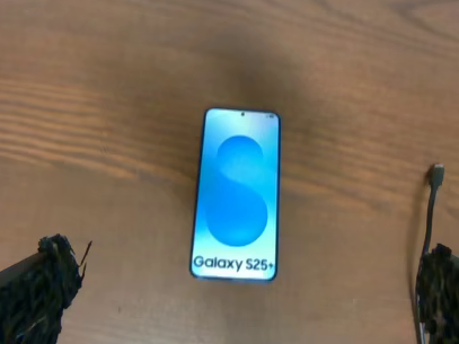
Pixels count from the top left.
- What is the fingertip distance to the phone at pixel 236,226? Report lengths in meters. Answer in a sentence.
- The Euclidean distance from the gripper fingertips to the phone at pixel 236,226 is 0.229 m.
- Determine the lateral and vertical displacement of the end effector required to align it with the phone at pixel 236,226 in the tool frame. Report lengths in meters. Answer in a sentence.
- To line the gripper up with the phone at pixel 236,226 in its own frame, it should move 0.010 m left and 0.135 m down.
